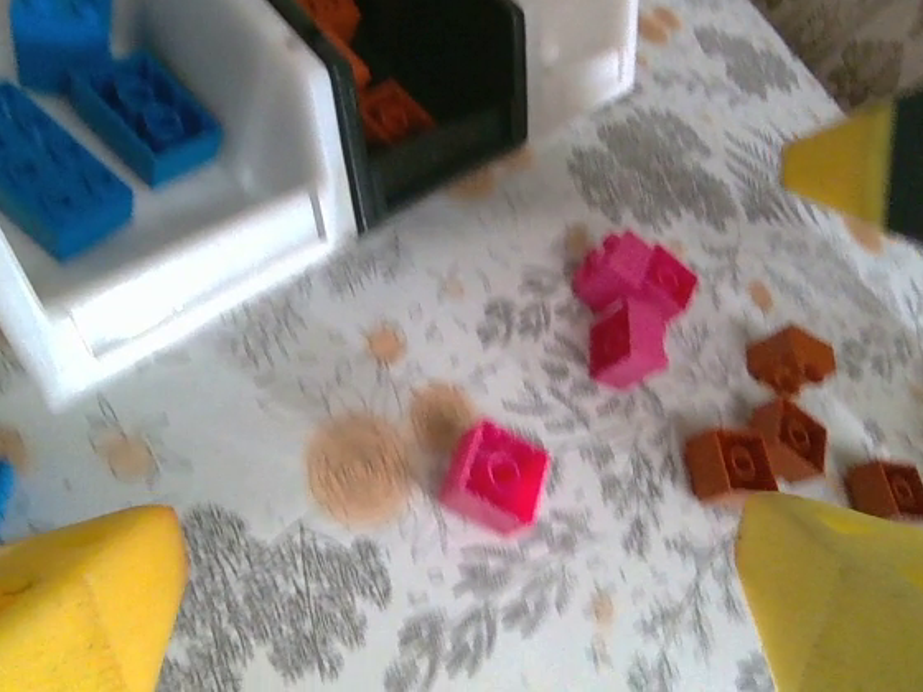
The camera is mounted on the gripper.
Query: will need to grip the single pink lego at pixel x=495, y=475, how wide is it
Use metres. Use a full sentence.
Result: Edge to edge, the single pink lego at pixel x=495, y=475 spans 0.036 metres.
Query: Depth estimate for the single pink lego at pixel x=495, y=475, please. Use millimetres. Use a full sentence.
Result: In camera coordinates, the single pink lego at pixel x=495, y=475 has a depth of 240 millimetres.
